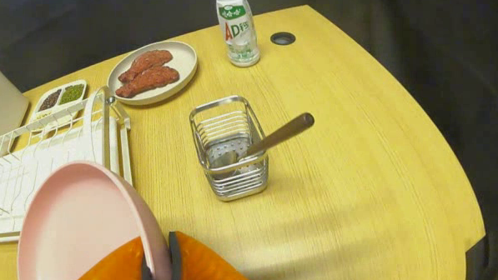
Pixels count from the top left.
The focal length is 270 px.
> What distance is the round pink plate at x=76, y=225 from the camera at, in mm?
177
> Tell me the distance from the viewpoint to the wooden desk at x=374, y=192. Measure in mm.
310
> what is distance of the brown-handled spoon at x=278, y=137 to the camera
Measure in mm.
241
> Compare the depth of point x=360, y=204 and point x=6, y=161. Which is farther?
point x=6, y=161
> Find the distance between the brown-handled spoon at x=278, y=137 and point x=142, y=116. Measure in mm.
321
> What's the z-distance of point x=29, y=158 from the camera, in mm?
415
